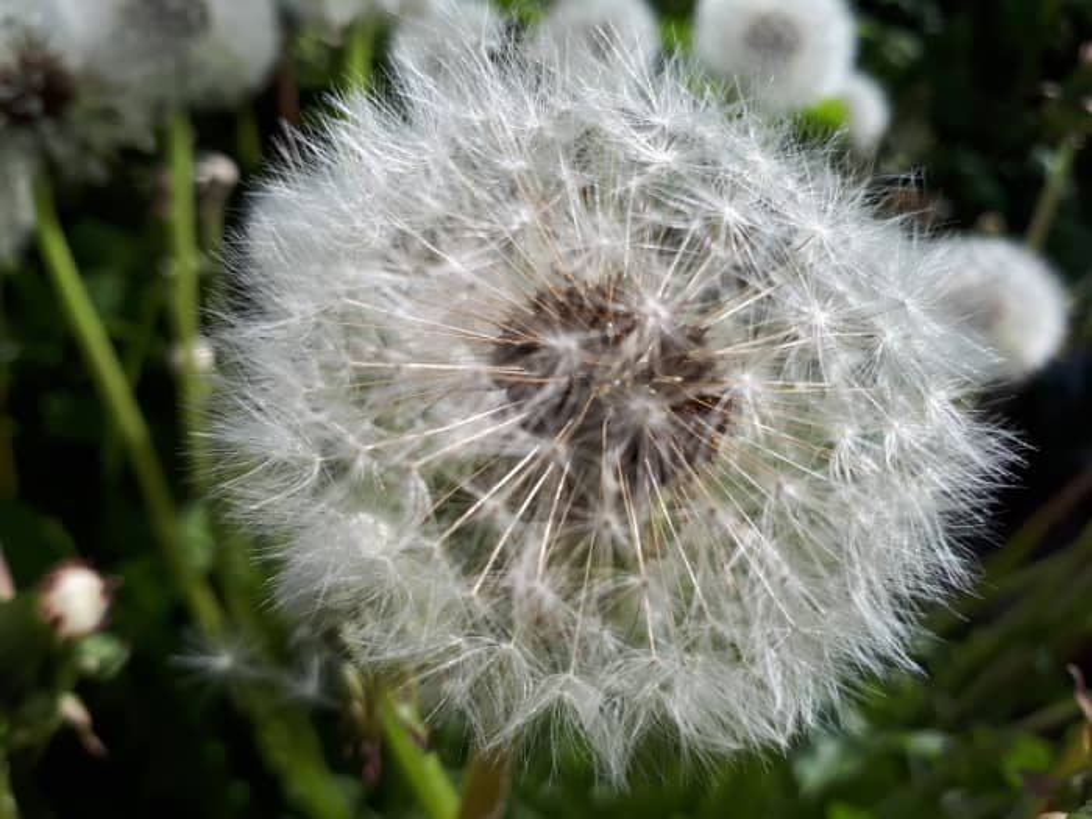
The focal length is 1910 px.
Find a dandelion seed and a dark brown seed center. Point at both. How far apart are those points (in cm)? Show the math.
Dandelion seed: pixel (598, 406), depth: about 11.1 cm
Dark brown seed center: pixel (613, 384), depth: about 11.1 cm
Offset in the image plane: about 0.2 cm
Depth offset = 11.1 - 11.1 = 0.0 cm
Straight-line distance = sqrt(offset in the image plane^2 + depth offset^2) = sqrt(0.2^2 + 0.0^2) = 0.2 cm
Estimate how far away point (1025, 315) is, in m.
0.159
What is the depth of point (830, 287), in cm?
11.4
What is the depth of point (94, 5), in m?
0.141
